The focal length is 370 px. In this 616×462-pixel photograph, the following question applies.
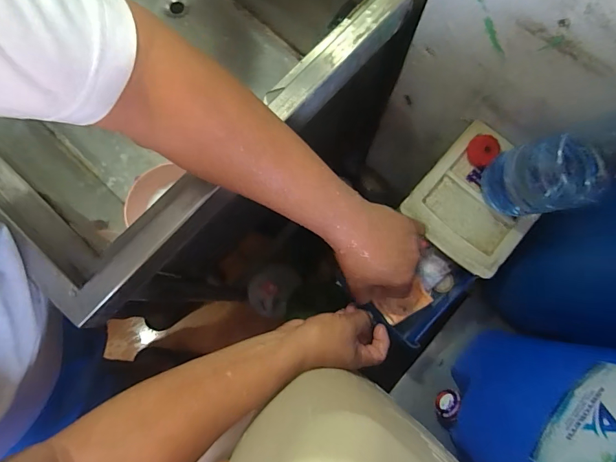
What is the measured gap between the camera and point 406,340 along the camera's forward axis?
453mm

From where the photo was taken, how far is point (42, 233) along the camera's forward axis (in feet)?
1.24

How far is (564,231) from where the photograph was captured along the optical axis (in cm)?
39.8

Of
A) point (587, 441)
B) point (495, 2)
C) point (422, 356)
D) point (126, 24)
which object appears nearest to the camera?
point (126, 24)

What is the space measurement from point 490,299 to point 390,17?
0.45 meters

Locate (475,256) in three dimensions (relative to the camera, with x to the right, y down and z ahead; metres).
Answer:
(0.201, 0.031, 0.449)

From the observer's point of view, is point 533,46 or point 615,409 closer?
point 615,409

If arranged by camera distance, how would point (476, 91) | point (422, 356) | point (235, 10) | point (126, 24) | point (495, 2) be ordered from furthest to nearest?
1. point (235, 10)
2. point (422, 356)
3. point (476, 91)
4. point (495, 2)
5. point (126, 24)

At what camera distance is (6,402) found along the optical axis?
312mm

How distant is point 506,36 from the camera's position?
1.210 ft

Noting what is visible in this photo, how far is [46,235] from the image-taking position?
380mm

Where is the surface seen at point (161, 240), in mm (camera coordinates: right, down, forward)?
(-142, 9, 363)

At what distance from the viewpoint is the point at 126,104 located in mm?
255

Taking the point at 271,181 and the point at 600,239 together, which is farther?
the point at 600,239

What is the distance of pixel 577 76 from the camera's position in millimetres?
352

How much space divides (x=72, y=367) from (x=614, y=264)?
71.9 cm

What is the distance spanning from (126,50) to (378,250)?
0.830 feet

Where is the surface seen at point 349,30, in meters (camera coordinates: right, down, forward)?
(0.045, -0.217, 0.404)

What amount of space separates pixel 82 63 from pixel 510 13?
0.36 metres

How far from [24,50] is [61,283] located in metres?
0.23

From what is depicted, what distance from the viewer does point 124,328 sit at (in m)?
1.17

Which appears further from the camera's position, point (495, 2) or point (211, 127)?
point (495, 2)

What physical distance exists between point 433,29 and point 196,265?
508 millimetres
